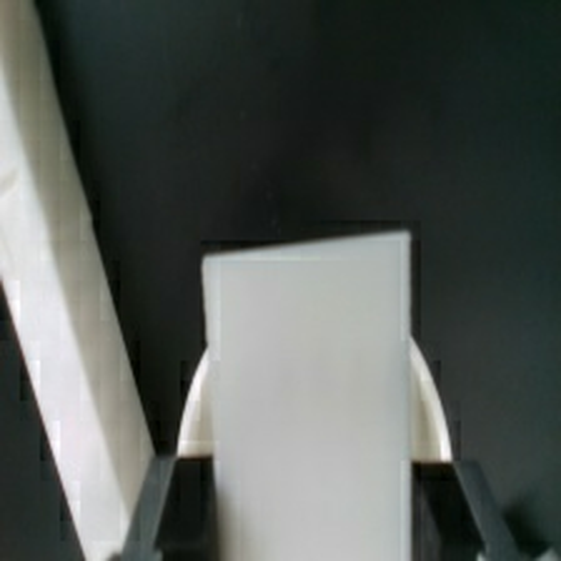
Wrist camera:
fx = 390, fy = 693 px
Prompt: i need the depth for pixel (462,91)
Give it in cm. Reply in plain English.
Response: Around 15.6 cm.

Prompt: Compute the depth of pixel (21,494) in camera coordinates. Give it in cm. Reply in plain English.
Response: Pixel (21,494) sits about 18.4 cm away.

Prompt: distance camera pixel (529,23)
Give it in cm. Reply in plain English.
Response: Somewhere near 15.3 cm.

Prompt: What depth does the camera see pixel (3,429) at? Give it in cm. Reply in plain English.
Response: Around 18.1 cm.

